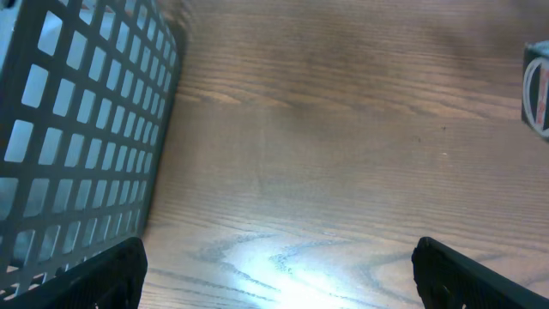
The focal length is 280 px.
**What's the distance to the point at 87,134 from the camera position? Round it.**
about 9 in

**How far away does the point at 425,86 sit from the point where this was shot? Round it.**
about 16 in

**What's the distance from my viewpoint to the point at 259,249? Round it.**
about 15 in

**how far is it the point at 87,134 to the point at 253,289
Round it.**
about 11 in

